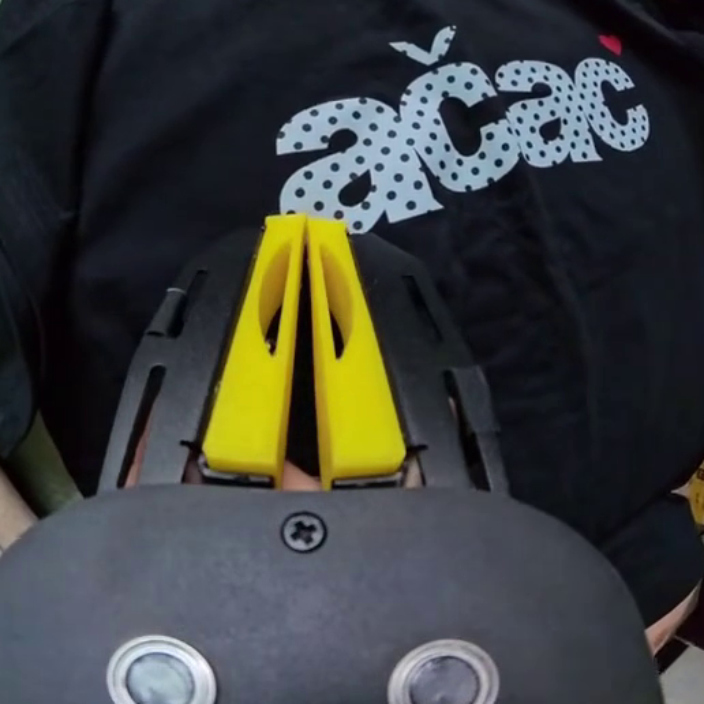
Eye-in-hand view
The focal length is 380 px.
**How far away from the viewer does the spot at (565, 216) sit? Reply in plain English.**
The distance from the camera to the spot at (565, 216) is 223 mm.

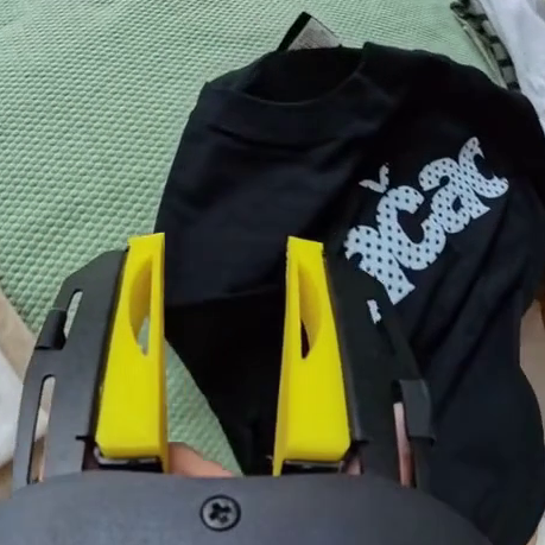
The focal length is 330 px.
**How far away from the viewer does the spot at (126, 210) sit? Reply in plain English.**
The distance from the camera to the spot at (126, 210) is 250 mm.

